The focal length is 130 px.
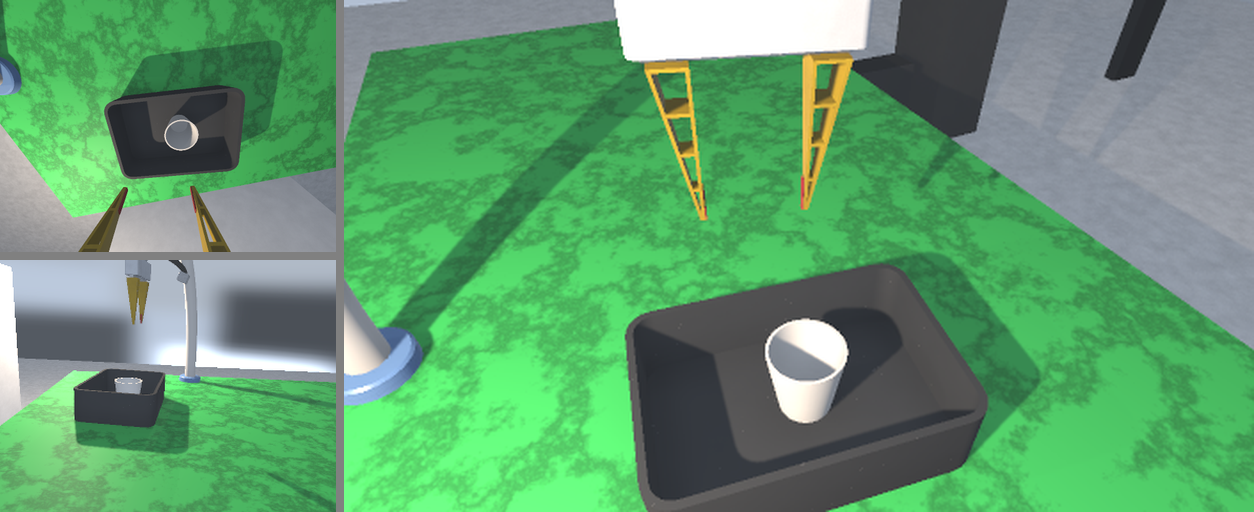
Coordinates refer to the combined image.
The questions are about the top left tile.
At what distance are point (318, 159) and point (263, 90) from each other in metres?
0.31

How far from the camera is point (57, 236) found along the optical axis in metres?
1.58

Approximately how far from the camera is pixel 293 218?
52.4 centimetres

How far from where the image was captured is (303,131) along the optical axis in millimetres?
375

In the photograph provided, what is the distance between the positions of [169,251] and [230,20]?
2.597 feet

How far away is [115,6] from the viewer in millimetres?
276

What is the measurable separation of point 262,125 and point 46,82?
586 millimetres

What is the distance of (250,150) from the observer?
1.311 feet

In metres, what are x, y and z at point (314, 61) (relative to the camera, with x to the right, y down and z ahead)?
(0.348, -0.154, 0.311)

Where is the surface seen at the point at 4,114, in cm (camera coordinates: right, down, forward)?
(-45.5, -3.0, 36.4)

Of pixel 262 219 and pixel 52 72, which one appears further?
pixel 262 219

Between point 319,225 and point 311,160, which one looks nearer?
point 311,160

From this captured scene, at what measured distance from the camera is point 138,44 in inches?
11.82

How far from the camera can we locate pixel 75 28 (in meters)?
0.29

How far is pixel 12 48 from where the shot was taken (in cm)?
30.5

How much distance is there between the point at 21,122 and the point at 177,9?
50.5 cm

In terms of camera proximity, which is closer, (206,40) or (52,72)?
(206,40)
